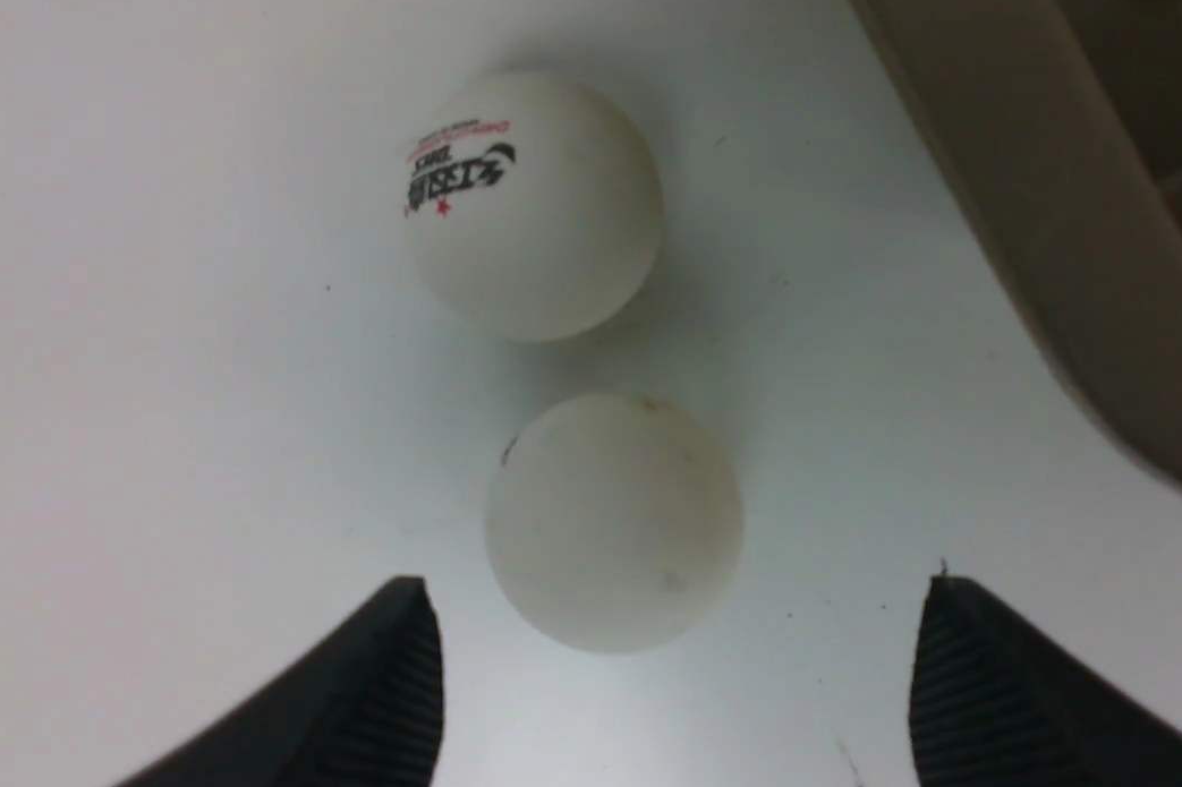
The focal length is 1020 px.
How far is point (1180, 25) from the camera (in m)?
0.173
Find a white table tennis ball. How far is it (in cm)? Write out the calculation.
Location: (617, 516)
Opposite edges: (486, 523), (742, 523)
Apparent size = 742 - 486 = 256 px
Actual size ≈ 3.8 cm
Depth = focal length * actual size / apparent size = 1020 * 3.8 / 256 = 15.1 cm
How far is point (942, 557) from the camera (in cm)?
17.6
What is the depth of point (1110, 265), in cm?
8.8
